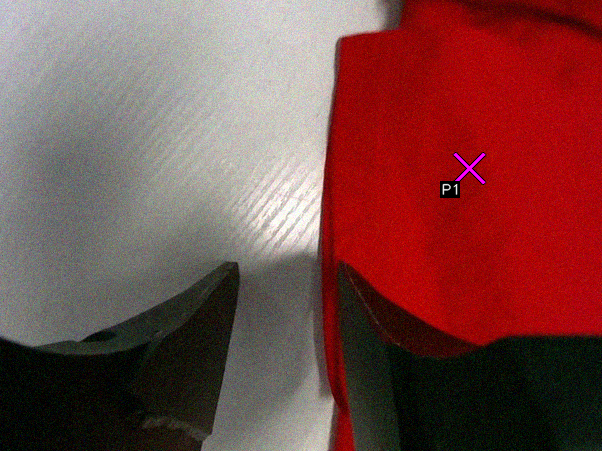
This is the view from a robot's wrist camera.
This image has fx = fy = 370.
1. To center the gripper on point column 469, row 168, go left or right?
Right.
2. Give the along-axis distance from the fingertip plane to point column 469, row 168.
Roughly 1.6 inches.
